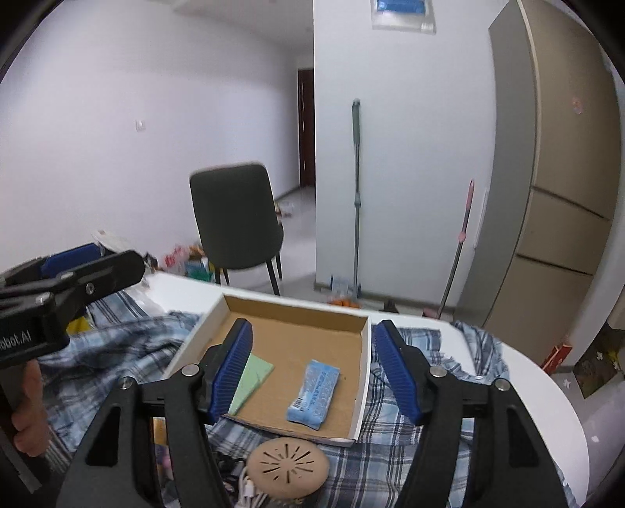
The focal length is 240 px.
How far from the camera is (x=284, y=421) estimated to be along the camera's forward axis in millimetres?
237

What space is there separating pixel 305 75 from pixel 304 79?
0.248ft

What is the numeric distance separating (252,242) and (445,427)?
3.704 feet

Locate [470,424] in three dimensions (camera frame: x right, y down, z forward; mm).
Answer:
(179, 184, 177)

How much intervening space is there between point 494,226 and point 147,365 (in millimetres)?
1257

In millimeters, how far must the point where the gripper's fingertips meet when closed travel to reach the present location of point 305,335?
236

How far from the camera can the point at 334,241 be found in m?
1.431

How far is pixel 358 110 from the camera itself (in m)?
1.016

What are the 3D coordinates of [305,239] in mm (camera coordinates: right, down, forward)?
(-61, -217, 2397)

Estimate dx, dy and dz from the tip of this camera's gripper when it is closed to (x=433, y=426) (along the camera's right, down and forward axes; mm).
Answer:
(35, 13, -77)

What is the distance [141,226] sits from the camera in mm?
1499

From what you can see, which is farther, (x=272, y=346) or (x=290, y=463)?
(x=272, y=346)

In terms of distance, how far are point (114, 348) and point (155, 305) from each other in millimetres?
124

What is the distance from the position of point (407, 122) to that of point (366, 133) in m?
0.216

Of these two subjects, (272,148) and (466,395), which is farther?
(272,148)

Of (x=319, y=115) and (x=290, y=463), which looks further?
(x=319, y=115)

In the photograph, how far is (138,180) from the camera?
4.501 feet

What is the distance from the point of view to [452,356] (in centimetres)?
31.0

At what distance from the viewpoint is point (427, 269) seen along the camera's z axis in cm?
129.2

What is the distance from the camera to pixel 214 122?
1951 mm

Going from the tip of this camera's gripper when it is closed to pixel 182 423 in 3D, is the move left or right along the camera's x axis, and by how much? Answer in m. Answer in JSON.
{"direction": "left", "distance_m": 0.040}

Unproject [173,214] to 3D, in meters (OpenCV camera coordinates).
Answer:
(-1.190, -0.399, 1.799)

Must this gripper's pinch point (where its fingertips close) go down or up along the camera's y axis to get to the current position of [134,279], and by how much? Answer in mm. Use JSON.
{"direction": "up", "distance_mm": 26}

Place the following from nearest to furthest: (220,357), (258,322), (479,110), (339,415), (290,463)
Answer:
(220,357) → (290,463) → (339,415) → (258,322) → (479,110)

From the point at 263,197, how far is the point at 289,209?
7.145 ft

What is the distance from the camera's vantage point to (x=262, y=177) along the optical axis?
96.1 centimetres

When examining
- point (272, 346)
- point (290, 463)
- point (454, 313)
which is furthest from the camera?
point (454, 313)
